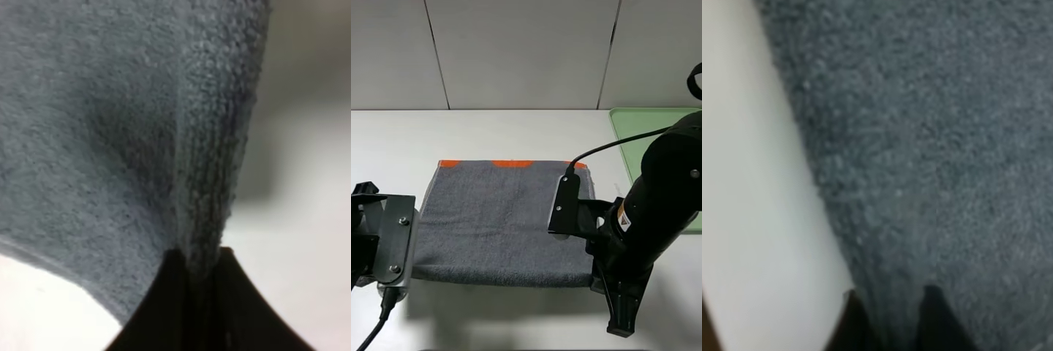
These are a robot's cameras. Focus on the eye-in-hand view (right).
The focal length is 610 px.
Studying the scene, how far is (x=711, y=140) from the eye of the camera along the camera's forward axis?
17.0 centimetres

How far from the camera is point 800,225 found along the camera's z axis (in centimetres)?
17.7

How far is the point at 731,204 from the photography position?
0.576 feet

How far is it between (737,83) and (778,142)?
19 mm

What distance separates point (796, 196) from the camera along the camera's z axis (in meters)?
0.17

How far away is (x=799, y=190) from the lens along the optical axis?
17.4 cm

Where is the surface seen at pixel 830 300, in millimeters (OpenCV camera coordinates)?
(-14, 37, 184)

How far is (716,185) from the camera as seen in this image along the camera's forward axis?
17.4 centimetres

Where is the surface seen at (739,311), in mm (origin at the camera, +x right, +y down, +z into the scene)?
(-41, 41, 184)

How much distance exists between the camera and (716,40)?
162 mm

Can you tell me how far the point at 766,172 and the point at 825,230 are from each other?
2.4cm

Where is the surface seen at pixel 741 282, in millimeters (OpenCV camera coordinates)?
(-40, 32, 182)

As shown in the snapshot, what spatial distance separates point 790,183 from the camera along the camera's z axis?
0.569 feet

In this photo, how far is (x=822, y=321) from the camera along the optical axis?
0.609 feet
